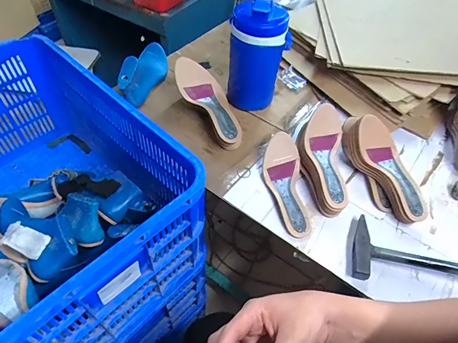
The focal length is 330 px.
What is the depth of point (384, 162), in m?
0.65
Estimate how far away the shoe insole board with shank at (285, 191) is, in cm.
67.6
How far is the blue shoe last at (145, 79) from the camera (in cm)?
86.0
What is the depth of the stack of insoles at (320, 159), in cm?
69.1
